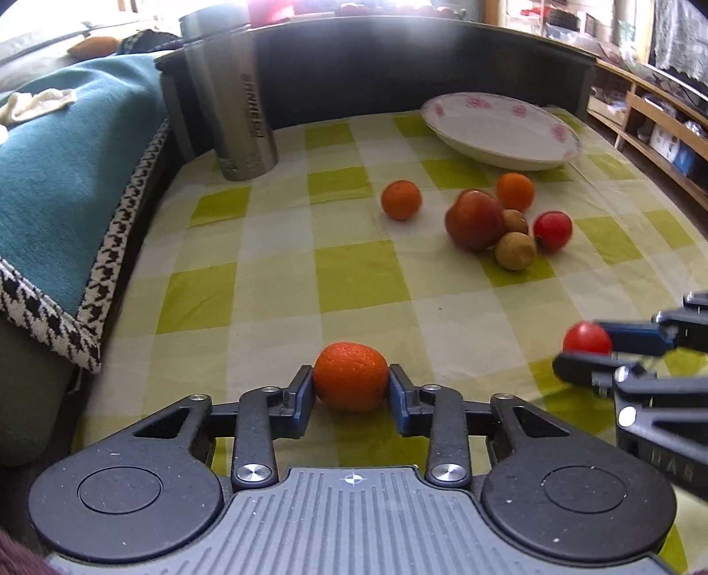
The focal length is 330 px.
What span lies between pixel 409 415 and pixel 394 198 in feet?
0.572

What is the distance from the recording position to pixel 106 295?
18.8cm

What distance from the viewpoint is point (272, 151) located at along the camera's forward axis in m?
0.312

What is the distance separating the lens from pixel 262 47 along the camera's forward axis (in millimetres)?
285

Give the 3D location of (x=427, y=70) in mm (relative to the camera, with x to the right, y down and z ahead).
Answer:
(95, -292, 342)

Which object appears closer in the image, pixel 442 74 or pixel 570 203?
pixel 570 203

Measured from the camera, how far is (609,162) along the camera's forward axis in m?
0.295

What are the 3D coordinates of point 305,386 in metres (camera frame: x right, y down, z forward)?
(-0.018, 0.034, 0.123)

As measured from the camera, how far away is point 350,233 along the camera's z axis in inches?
9.52

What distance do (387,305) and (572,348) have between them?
11.0cm

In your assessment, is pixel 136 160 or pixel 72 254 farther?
pixel 136 160

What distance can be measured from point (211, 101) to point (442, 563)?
333 mm

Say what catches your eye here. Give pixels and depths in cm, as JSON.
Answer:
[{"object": "rough-skinned orange", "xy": [351, 375], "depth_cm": 13.9}]

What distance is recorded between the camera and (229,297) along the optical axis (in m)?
0.209

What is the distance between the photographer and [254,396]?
10.1cm

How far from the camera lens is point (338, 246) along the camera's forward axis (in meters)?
0.234

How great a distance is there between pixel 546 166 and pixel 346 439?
0.939 feet

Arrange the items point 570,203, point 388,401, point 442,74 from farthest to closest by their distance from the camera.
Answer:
1. point 442,74
2. point 570,203
3. point 388,401
